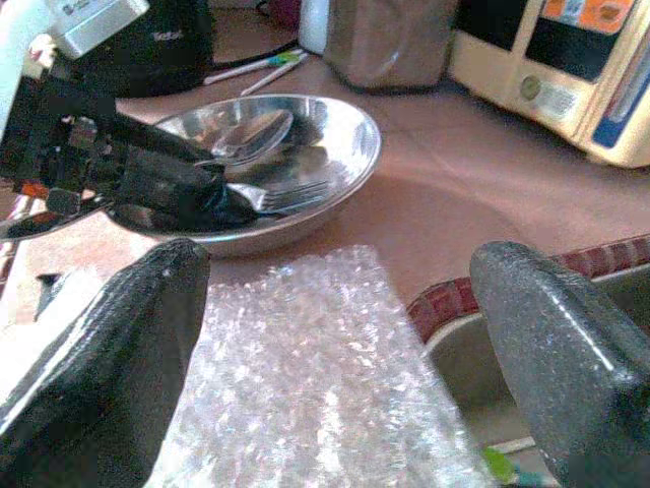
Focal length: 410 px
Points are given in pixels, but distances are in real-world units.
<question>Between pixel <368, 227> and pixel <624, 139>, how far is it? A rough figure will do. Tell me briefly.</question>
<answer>I'd say 20 centimeters.</answer>
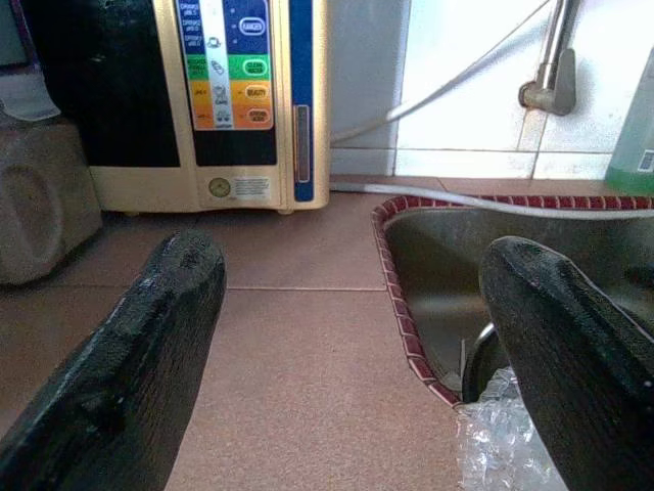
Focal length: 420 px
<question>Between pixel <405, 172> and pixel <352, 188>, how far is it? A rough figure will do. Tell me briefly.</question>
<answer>I'd say 10 centimeters.</answer>
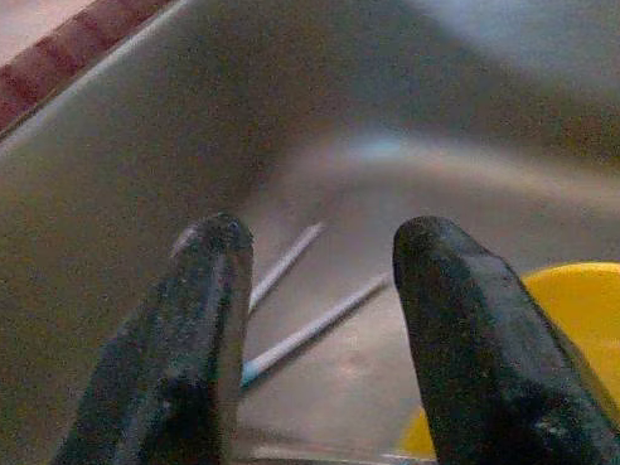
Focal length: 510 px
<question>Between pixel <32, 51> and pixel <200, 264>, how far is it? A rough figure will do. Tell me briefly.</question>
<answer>I'd say 15 centimeters.</answer>
